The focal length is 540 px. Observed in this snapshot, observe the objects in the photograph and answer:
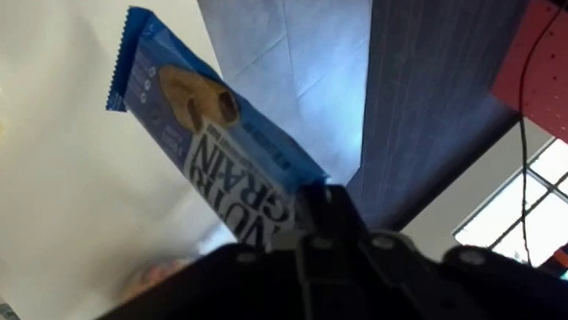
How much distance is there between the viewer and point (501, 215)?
13.651ft

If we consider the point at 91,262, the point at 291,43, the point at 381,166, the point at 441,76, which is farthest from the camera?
the point at 381,166

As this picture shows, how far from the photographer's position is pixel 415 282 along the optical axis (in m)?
0.109

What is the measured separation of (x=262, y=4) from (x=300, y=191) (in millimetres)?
1142

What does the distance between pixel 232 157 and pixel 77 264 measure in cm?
24.7

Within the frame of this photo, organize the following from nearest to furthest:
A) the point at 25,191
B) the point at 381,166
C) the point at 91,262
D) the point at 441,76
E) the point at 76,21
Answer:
the point at 76,21, the point at 25,191, the point at 91,262, the point at 441,76, the point at 381,166

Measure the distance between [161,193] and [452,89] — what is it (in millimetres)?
2521

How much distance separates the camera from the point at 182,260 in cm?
49.0

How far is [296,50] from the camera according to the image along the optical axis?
147.9cm

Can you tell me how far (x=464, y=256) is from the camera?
125 millimetres

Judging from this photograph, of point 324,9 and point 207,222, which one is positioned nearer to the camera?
point 207,222

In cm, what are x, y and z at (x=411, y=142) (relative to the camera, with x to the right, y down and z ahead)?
(65.4, -8.9, 289.1)

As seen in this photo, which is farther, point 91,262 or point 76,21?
point 91,262

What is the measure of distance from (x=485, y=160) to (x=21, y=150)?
13.979 ft

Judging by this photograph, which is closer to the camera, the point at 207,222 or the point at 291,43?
the point at 207,222

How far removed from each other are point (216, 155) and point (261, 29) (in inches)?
45.91

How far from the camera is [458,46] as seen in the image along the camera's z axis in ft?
7.814

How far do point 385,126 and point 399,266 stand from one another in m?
2.358

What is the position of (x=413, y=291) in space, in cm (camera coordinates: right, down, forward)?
(2.4, 2.5, 10.4)

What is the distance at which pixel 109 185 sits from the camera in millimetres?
338

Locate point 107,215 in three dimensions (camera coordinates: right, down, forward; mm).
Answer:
(-122, 39, 360)

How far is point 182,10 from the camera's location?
279mm

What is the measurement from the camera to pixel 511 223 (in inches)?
162.67
